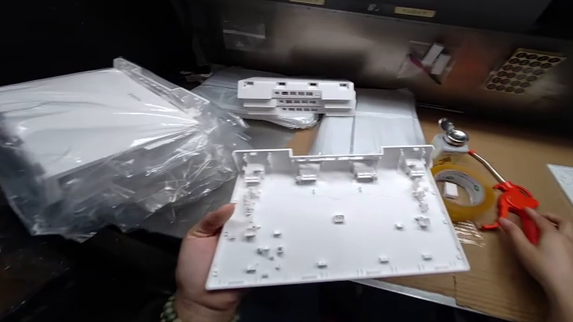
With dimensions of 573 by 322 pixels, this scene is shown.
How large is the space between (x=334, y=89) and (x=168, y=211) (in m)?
0.378

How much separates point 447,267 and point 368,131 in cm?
32.0

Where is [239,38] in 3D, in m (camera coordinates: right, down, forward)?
(-0.122, -0.400, 0.583)

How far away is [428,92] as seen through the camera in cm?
53.9

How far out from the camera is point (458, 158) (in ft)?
1.325

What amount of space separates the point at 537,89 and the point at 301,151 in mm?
575

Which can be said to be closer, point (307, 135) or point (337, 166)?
point (337, 166)

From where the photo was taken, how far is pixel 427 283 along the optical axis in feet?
1.102

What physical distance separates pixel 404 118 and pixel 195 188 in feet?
1.403

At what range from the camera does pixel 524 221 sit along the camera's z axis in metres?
0.355

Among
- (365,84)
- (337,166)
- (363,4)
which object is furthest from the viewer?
(365,84)

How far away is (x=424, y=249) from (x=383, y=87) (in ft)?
1.664

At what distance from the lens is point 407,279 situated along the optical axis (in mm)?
337

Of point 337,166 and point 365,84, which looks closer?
point 337,166

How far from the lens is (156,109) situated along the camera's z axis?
345 mm

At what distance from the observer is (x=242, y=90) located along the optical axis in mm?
483

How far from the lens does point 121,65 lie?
41.1 cm

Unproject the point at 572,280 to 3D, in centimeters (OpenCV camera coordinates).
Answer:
(32.2, 18.3, 25.1)

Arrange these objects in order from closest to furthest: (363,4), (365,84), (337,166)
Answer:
(337,166) → (363,4) → (365,84)

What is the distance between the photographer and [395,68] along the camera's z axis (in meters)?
0.525

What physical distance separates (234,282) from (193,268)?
0.129ft

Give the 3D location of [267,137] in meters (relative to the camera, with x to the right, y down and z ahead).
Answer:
(-0.041, -0.073, 0.577)
